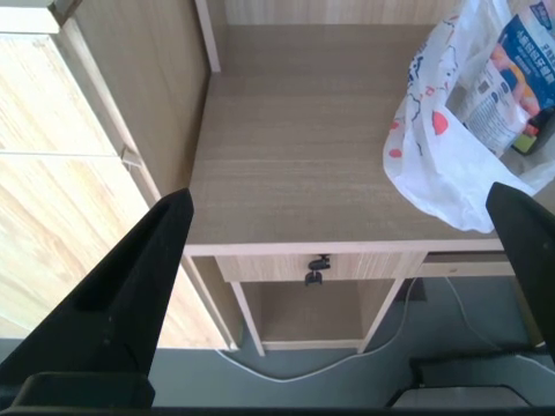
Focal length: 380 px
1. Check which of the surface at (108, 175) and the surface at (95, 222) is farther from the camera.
The surface at (95, 222)
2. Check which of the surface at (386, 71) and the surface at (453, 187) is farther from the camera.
The surface at (386, 71)
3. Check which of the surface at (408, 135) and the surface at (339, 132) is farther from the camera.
The surface at (339, 132)
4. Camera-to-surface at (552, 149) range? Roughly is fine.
47 centimeters
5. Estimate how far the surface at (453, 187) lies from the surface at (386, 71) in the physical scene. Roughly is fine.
28 centimeters
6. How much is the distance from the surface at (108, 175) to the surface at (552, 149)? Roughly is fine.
52 centimeters
